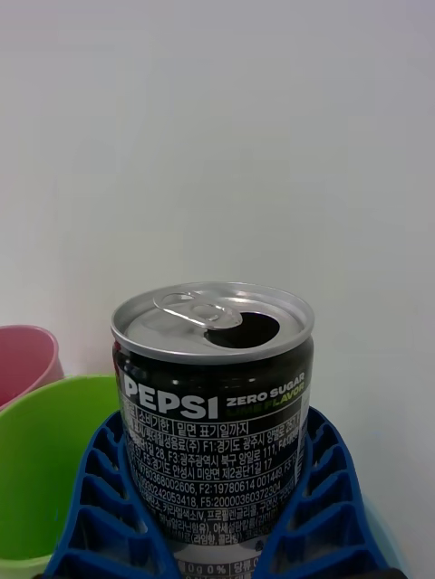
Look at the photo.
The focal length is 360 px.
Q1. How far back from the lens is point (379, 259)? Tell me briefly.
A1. I'd estimate 10.8 in.

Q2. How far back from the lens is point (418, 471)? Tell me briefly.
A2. I'd estimate 12.4 in.

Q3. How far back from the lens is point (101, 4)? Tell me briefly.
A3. I'd estimate 12.1 in.

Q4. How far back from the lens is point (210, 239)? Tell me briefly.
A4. I'd estimate 13.6 in.

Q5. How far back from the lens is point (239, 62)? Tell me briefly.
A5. I'd estimate 10.6 in.

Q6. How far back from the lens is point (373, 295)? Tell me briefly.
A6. I'd estimate 11.2 in.

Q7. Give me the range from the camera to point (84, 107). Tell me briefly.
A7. Approximately 14.3 in.

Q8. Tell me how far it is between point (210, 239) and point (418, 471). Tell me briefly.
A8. That's roughly 11.2 in.

